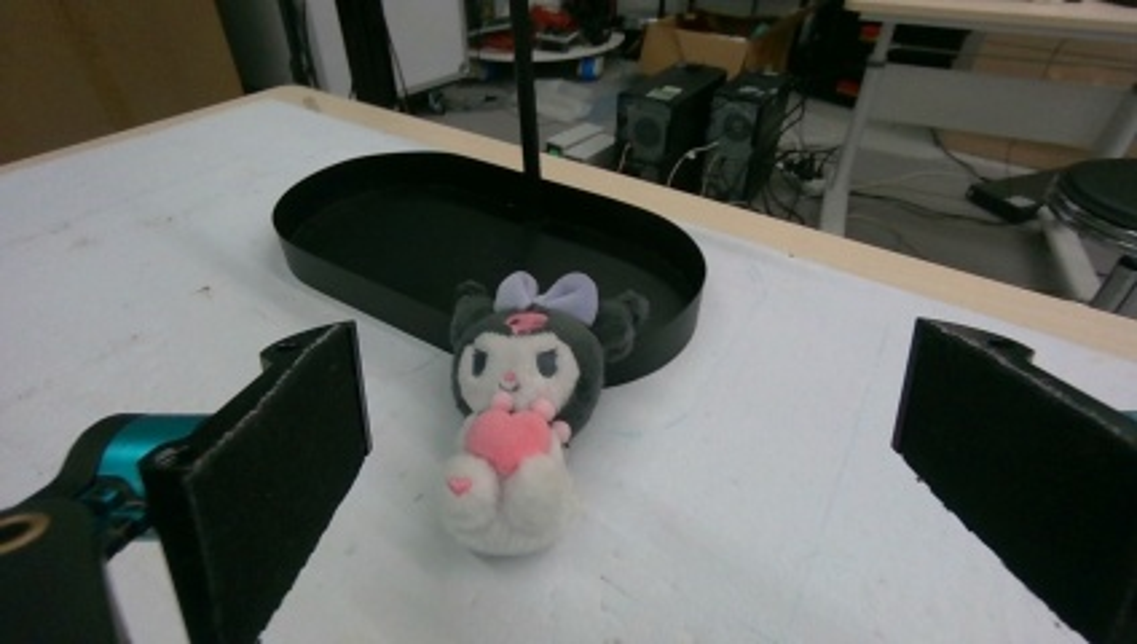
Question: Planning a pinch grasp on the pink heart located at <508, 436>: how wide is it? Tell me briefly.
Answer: About 2.7 cm across.

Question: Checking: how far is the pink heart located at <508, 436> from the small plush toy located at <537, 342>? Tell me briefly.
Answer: About 4.3 cm, straight-line.

